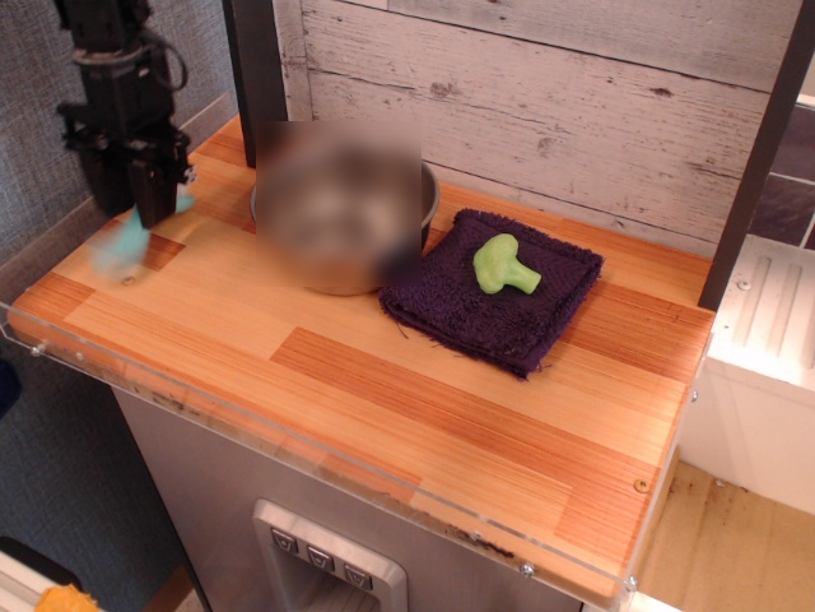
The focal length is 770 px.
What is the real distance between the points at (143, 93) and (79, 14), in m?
0.056
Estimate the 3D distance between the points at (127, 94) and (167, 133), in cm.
3.0
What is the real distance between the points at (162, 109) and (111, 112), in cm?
3.5
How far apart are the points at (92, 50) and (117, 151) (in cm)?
6.6
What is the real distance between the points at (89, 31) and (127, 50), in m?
0.022
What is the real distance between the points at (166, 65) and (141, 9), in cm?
3.8
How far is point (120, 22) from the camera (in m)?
0.432
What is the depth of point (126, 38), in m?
0.442
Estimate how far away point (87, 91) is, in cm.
45.9
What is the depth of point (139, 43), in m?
0.457
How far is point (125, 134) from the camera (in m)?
0.464
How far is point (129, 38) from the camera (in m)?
0.447
